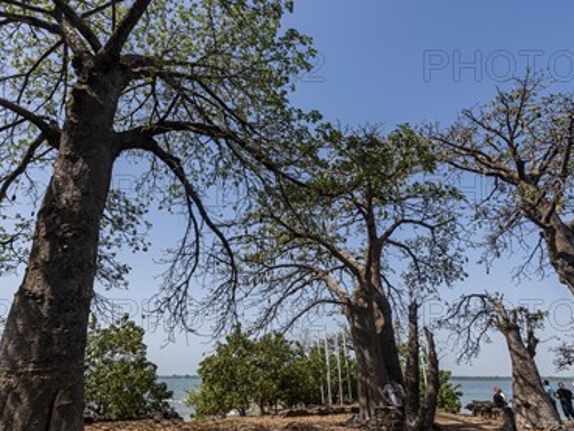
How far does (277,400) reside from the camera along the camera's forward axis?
23386 millimetres

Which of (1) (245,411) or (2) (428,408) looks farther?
(1) (245,411)

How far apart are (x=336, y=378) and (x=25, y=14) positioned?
2180 centimetres

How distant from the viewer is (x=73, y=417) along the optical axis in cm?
592

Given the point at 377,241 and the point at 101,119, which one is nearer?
the point at 101,119

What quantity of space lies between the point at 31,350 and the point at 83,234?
1.71 metres

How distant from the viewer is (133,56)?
328 inches

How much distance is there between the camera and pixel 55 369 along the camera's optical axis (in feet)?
19.4

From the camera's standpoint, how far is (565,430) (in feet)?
48.8

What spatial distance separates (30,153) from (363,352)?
10.4 m

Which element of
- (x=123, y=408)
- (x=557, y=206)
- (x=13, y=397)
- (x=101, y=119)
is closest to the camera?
(x=13, y=397)

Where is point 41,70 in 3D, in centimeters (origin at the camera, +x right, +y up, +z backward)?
(-577, 338, -1072)

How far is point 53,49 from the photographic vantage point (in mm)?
9921

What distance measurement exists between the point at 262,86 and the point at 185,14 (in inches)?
116

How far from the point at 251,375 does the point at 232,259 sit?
1289cm

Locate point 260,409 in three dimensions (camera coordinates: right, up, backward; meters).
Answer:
(-1.29, -9.23, -21.63)

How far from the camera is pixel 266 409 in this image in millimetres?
22817

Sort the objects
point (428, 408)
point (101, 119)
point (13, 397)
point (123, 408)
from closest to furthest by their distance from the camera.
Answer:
1. point (13, 397)
2. point (101, 119)
3. point (428, 408)
4. point (123, 408)

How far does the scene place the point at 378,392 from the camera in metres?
13.4

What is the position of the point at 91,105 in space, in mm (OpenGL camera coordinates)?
(-3099, 1736, -7231)

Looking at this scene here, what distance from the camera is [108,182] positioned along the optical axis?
7.25 metres

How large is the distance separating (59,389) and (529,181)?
12303 mm
